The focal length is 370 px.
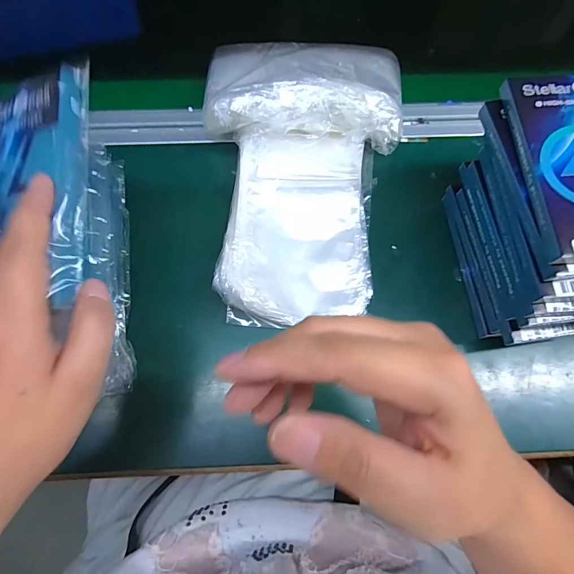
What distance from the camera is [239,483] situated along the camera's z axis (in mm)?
328

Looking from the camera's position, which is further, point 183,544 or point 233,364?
point 183,544

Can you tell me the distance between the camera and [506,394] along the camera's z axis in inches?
11.66

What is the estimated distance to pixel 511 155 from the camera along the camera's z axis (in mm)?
246

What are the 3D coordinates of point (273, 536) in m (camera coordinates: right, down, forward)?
(-0.010, 0.183, 0.270)

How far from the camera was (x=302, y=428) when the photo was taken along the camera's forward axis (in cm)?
11.8

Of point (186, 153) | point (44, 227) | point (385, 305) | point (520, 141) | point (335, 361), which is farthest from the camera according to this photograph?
point (186, 153)

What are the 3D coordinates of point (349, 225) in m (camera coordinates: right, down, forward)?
(0.055, -0.053, 0.322)

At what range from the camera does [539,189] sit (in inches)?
8.92

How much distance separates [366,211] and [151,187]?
0.203m

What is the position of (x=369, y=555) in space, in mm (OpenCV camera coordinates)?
(56, 182, 251)

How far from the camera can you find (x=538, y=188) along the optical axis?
22.7 centimetres

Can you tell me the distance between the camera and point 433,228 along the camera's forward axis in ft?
1.134

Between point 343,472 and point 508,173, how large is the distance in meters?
0.231

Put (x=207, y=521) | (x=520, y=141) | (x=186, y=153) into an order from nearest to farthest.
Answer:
(x=520, y=141) < (x=207, y=521) < (x=186, y=153)

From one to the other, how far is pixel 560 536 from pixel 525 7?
824 mm

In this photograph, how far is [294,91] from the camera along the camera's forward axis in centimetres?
32.0

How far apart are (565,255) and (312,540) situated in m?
0.252

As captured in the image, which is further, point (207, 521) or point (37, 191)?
point (207, 521)

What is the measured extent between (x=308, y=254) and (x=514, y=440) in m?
0.219

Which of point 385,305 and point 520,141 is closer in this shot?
point 520,141

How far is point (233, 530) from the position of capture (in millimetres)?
271

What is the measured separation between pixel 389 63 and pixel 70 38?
320mm
